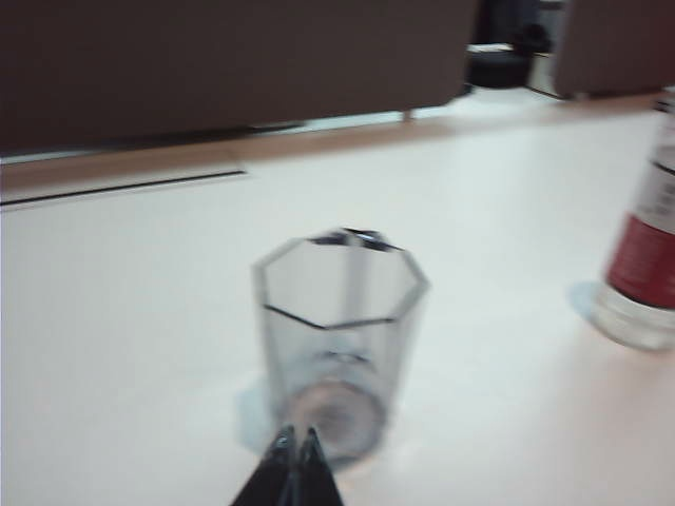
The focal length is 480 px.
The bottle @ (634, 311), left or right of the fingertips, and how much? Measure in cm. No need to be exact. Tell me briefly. About 20 centimetres right, I think.
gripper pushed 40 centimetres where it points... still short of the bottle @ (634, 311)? no
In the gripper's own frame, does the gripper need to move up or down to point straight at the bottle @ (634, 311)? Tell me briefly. Move the gripper down.
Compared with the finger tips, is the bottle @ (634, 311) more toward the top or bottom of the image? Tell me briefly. The bottle @ (634, 311) is closer to the top edge than the finger tips.
